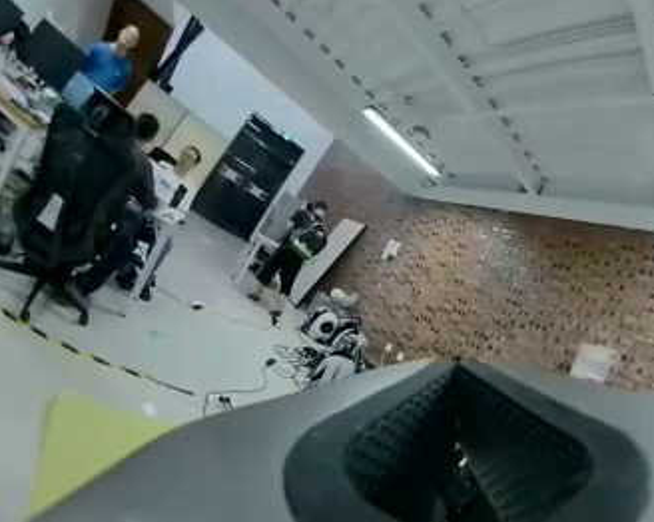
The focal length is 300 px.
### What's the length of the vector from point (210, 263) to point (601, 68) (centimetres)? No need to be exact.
About 507 centimetres.

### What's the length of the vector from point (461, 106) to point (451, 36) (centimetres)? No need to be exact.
About 83 centimetres.

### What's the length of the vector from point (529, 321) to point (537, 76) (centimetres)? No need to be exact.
About 211 centimetres.

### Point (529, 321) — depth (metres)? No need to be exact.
About 2.28 metres.

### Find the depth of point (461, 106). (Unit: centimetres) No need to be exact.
About 242 centimetres.

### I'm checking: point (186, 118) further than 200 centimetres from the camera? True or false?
True.

